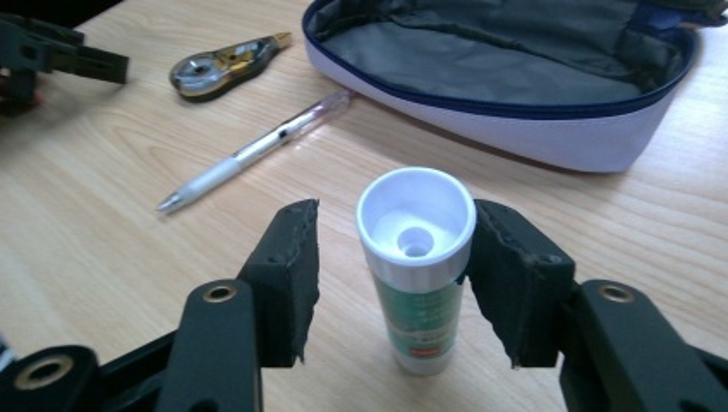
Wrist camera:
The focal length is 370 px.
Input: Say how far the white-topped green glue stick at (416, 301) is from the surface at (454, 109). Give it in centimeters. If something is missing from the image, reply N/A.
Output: 11.7
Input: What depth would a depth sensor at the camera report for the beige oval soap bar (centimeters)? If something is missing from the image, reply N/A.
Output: N/A
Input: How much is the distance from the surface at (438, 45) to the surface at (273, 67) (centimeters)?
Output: 12.9
